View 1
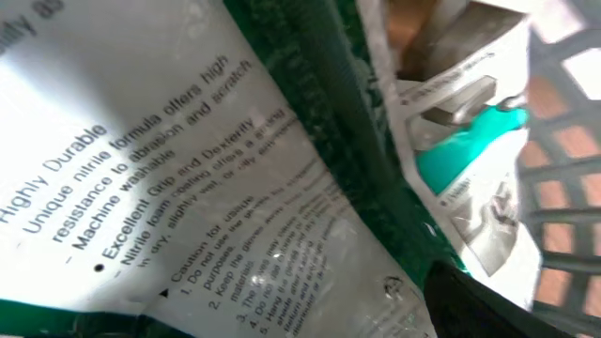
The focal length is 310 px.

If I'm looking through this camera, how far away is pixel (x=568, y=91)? 0.14 metres
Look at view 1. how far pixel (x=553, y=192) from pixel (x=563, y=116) 0.05 metres
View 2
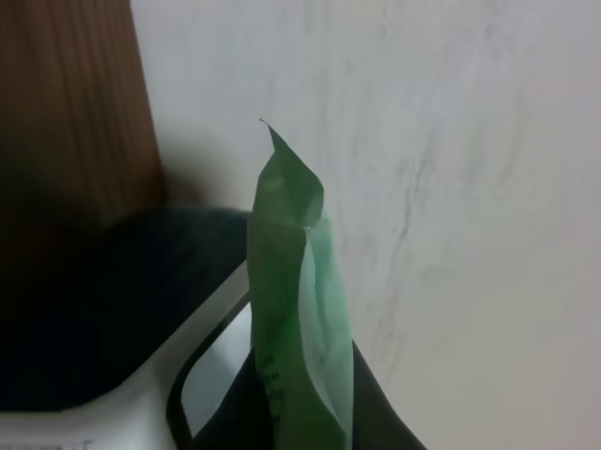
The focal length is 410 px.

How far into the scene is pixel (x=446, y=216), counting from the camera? 0.22 metres
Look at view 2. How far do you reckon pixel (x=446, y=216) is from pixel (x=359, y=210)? 0.05 metres
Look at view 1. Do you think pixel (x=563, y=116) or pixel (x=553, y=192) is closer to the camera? pixel (x=563, y=116)
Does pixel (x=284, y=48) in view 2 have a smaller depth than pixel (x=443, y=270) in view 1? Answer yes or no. no
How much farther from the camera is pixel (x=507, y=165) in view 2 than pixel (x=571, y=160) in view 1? 0.04 metres
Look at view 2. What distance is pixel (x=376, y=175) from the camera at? 0.21 metres
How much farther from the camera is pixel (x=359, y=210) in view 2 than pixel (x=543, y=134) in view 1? 0.07 metres
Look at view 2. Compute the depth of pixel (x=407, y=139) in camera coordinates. 0.20 metres
